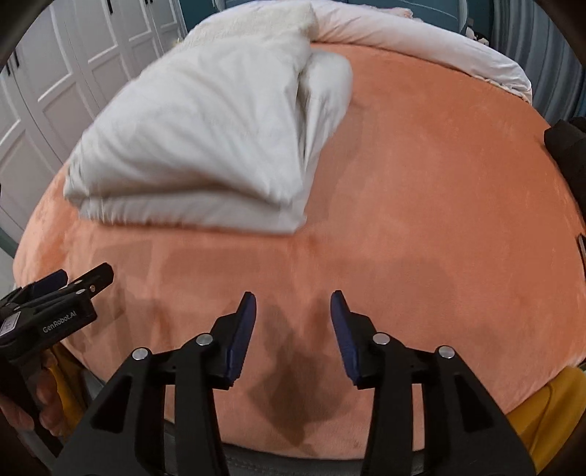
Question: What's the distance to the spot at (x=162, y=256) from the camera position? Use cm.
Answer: 15.4 cm

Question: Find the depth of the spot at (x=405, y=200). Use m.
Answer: 0.164 m

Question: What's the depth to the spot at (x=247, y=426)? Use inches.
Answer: 4.3 in

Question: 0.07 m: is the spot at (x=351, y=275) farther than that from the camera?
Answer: Yes

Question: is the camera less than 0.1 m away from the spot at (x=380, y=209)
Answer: No

